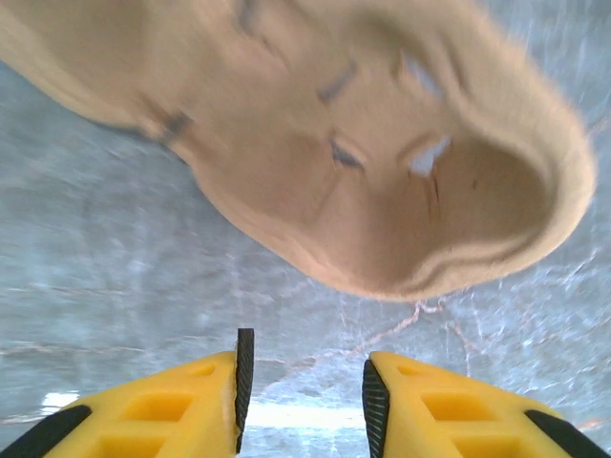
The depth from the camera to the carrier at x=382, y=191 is 16.2 centimetres.
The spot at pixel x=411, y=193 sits 15.1 centimetres from the camera.
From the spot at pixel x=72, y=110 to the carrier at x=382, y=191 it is 12.5 centimetres.
